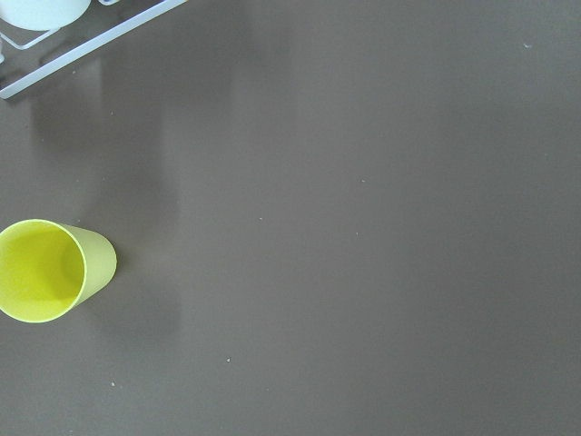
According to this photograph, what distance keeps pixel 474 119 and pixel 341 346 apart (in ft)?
0.81

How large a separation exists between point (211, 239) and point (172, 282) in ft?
0.18

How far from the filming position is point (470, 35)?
15.57 inches

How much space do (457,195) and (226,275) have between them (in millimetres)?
227

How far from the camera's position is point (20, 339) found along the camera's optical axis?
0.39 metres

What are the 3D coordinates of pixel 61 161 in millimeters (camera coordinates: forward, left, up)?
(390, 212, 55)

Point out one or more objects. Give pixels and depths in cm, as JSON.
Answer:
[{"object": "yellow cup", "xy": [45, 269], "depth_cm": 36.8}]

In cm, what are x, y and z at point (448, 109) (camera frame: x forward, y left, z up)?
(39.4, -14.7, 10.4)

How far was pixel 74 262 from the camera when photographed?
15.27 inches

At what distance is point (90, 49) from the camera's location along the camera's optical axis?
389 mm

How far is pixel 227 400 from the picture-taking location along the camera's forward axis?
1.279ft

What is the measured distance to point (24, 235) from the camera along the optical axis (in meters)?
0.33

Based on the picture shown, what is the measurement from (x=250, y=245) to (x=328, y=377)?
142mm

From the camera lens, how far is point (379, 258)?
0.39 meters

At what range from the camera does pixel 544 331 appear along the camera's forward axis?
15.52 inches
